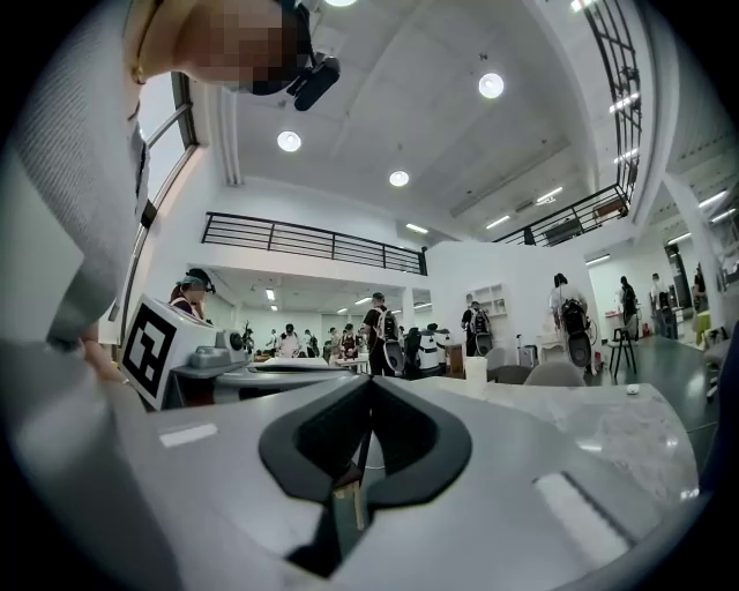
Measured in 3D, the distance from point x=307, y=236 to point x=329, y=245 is 0.59m.
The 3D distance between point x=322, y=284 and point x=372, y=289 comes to 1.42m.
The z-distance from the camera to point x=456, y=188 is 5.69m.
